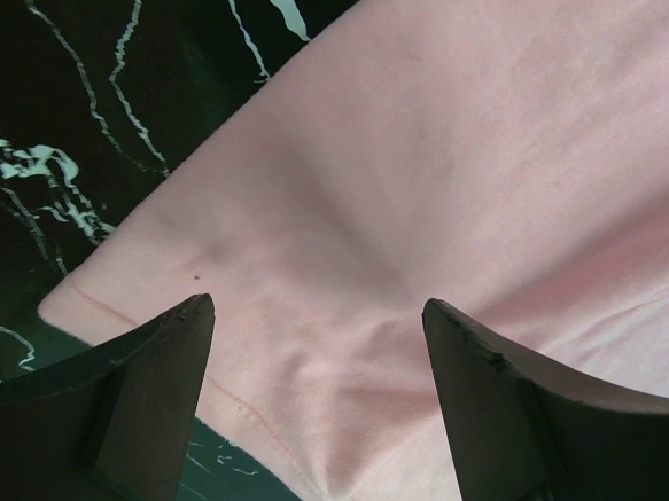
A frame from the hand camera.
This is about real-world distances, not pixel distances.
The Euclidean distance from the point at (480, 49) to the point at (278, 425) measures 173mm.
The point at (612, 358) is at a depth of 172mm.
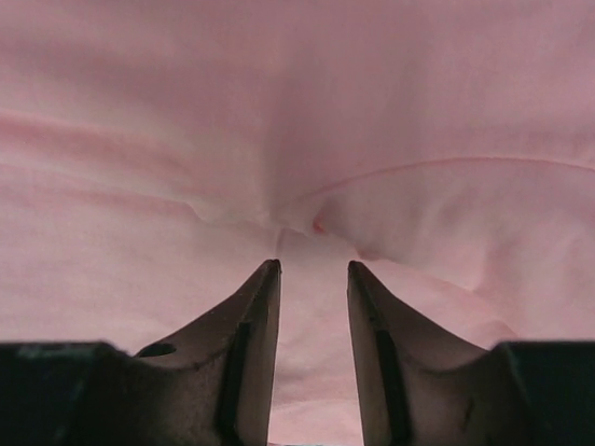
The Euclidean distance from the point at (23, 69) to the point at (280, 29) measures 75mm.
The point at (578, 286) is at a depth of 149mm.
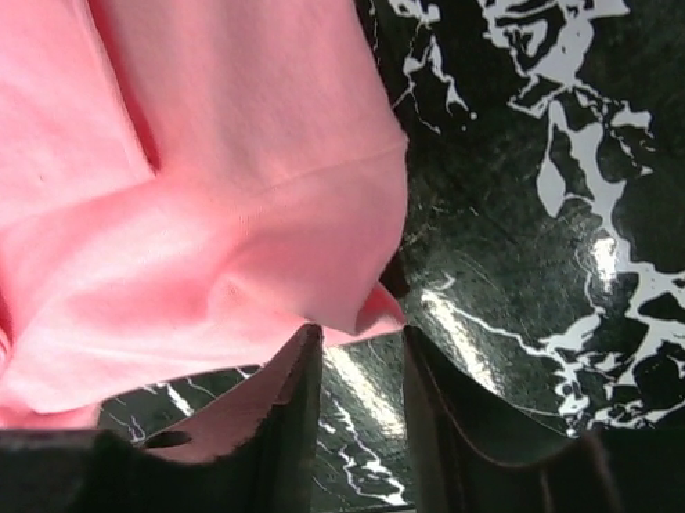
The Euclidean distance from the point at (331, 244) to the point at (471, 239) measures 38mm.
The point at (508, 26) is at a depth of 108mm.
